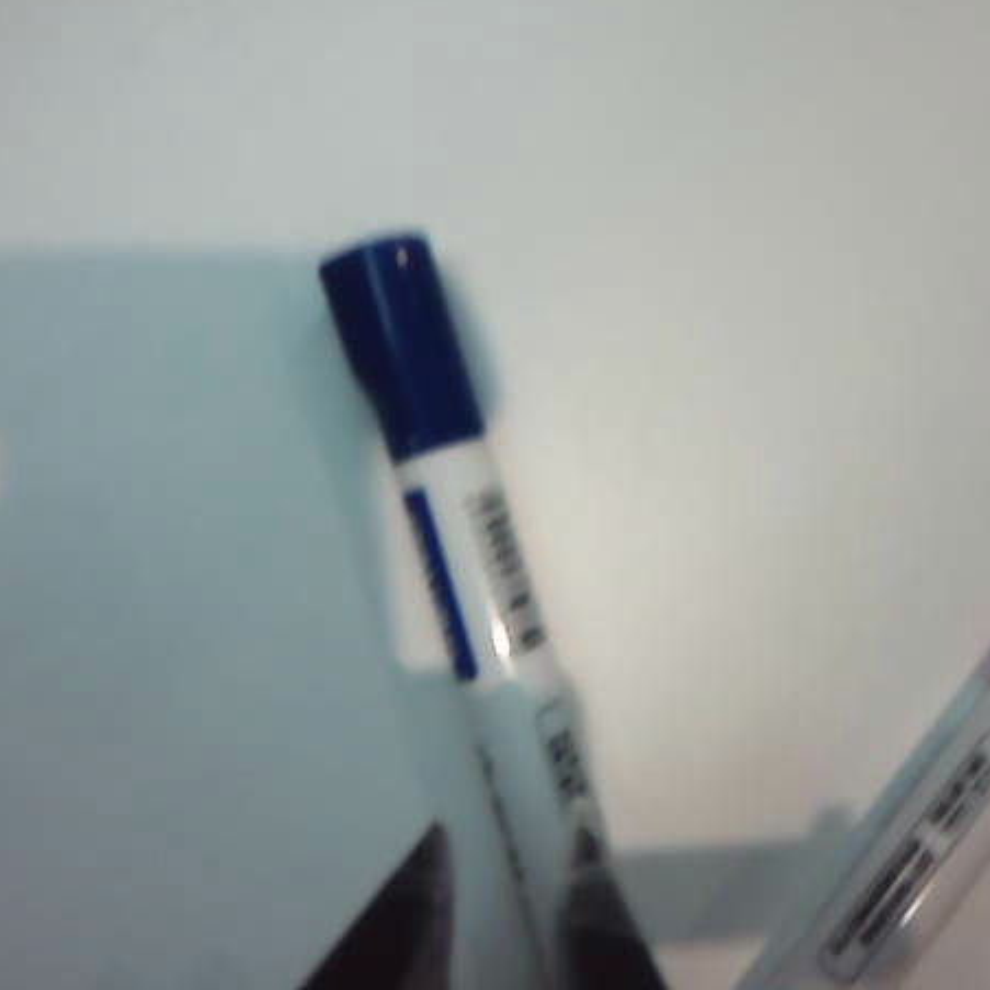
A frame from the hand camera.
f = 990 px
Q: What left/right and up/down correction puts the blue-capped marker at <385, 297> dead ahead of the jaws in cm? Positive means left and up.
A: [+2.3, +3.1]
Q: If the hand keeps moving straight where it points, how far until the fingertips are level with the blue-capped marker at <385, 297> in cm?
A: 7.2
